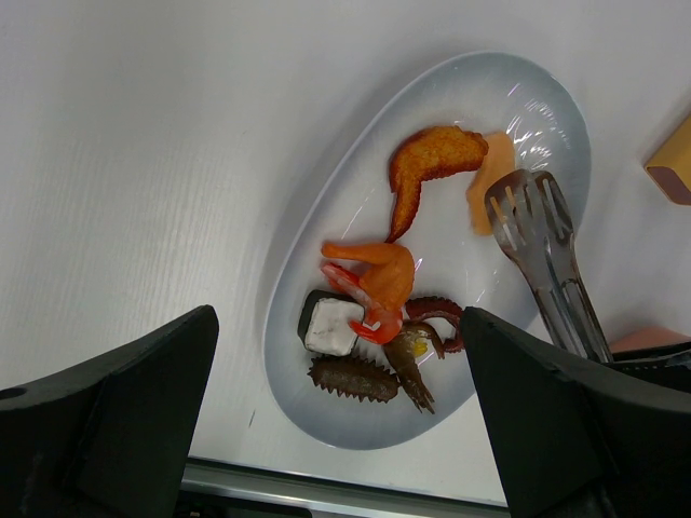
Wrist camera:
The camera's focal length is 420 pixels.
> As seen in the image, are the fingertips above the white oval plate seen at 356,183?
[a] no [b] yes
[a]
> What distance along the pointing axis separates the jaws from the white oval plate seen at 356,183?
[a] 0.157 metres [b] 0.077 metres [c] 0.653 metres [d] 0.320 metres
[a]
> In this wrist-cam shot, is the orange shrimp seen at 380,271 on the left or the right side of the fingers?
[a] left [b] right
[b]
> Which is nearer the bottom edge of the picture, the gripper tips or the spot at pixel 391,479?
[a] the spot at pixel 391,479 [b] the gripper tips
[a]
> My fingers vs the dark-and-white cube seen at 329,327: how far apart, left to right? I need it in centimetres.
1.1 centimetres left
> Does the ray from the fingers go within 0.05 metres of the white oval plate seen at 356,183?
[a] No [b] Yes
[a]
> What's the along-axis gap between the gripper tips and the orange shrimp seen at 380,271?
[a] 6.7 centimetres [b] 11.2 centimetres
[b]
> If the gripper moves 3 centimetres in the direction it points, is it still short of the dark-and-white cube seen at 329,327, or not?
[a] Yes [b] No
[a]
